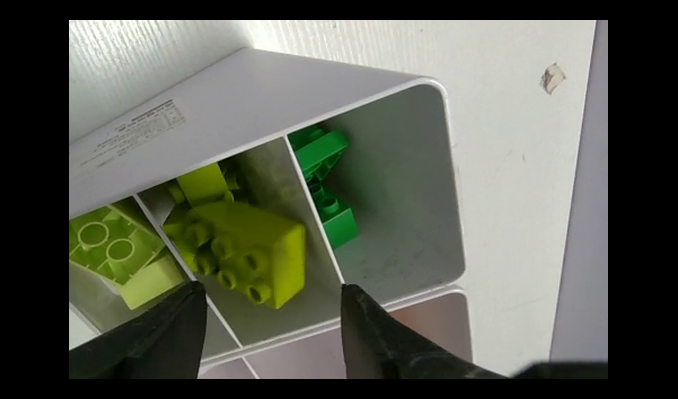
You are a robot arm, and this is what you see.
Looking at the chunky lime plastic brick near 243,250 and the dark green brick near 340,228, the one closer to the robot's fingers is the chunky lime plastic brick.
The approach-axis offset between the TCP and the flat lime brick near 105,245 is 44 mm.
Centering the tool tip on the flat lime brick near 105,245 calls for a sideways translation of 78 mm to the left.
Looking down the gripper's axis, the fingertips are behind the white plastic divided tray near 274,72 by 93 mm.
